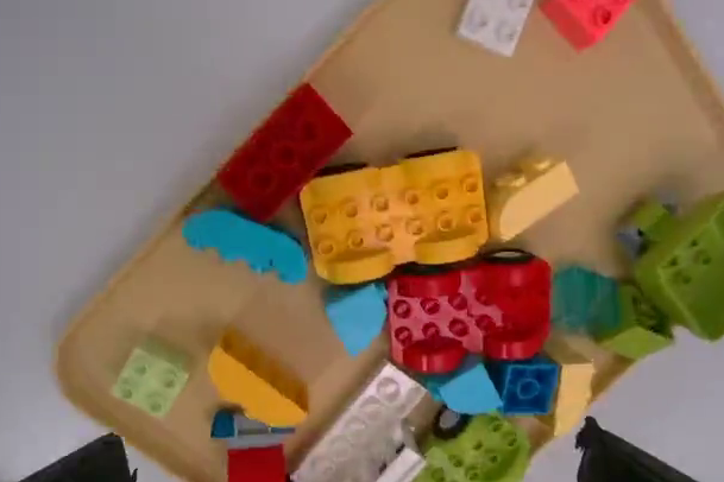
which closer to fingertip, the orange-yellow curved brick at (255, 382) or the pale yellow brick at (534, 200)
the orange-yellow curved brick
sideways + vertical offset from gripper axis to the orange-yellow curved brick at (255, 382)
left 5.3 cm and down 8.0 cm
